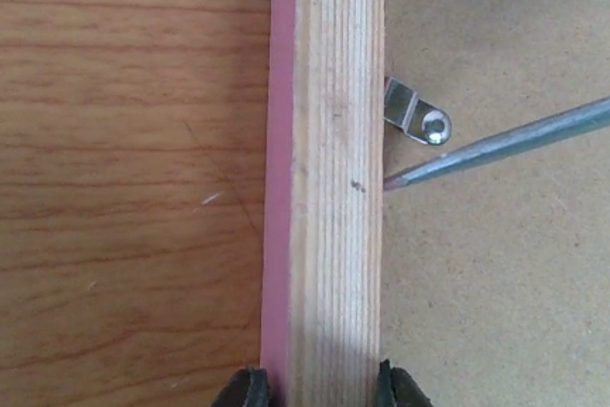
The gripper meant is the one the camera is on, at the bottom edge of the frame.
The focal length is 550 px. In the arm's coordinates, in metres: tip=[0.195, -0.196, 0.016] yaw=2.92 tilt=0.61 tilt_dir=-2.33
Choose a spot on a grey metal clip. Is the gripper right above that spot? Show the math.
Grey metal clip: at (418, 119)
Spot straight below the gripper: (319, 404)
Offset right in the image ≈ 0.020 m
Offset up in the image ≈ 0.052 m
Image right, in the arm's axes = (cos(yaw), sin(yaw)) = (cos(2.92), sin(2.92)) = (-0.976, 0.220)
Image up, in the arm's axes = (-sin(yaw), cos(yaw)) = (-0.220, -0.976)
Move = offset right × image right + offset up × image up = 0.020 × (-0.976, 0.220) + 0.052 × (-0.220, -0.976) = (-0.031, -0.046) m
Goal = tip + move = (0.195, -0.196) + (-0.031, -0.046) = (0.164, -0.242) m
Length of the move = √((-0.031)² + (-0.046)²) = 0.055 m
Lined up (within 0.02 m)? 0.055 ≥ 0.02, so no
